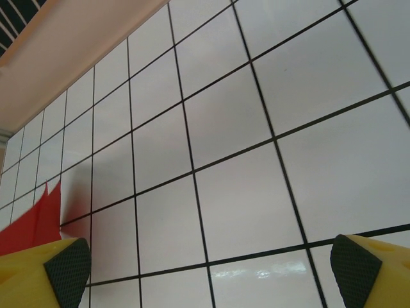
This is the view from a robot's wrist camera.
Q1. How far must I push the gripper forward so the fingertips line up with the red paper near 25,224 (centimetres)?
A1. 16.7cm

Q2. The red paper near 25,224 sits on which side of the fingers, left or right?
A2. left

